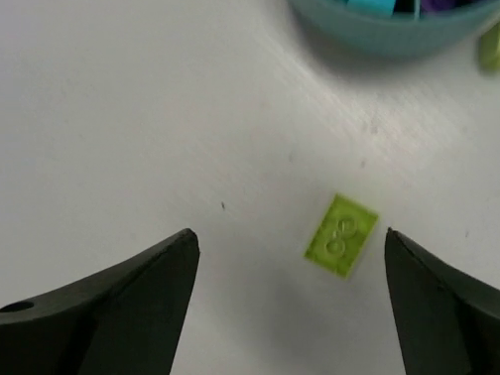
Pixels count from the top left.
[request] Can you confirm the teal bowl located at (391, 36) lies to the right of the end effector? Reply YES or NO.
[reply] YES.
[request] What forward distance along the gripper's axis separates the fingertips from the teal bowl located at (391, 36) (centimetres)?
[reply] 8.3cm.
